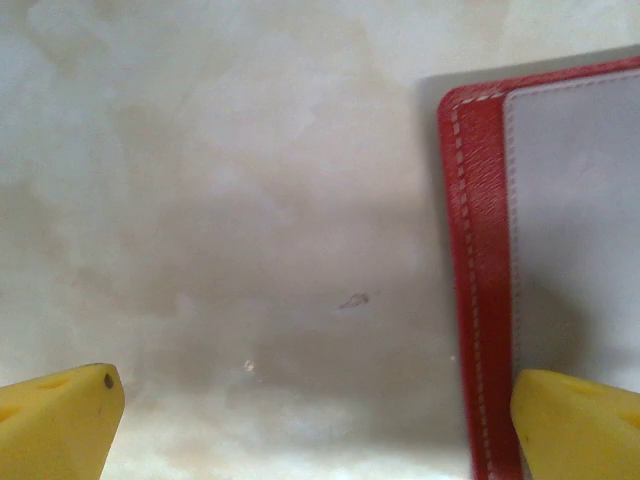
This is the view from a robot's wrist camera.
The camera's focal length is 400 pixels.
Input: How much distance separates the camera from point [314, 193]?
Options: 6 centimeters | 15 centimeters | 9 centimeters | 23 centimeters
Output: 9 centimeters
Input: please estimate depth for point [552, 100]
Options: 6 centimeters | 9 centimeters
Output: 9 centimeters
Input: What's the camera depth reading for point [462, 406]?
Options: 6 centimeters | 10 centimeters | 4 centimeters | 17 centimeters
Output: 10 centimeters
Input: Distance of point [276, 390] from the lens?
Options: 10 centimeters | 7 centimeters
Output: 10 centimeters
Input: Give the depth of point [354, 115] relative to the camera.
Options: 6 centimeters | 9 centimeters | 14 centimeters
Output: 9 centimeters
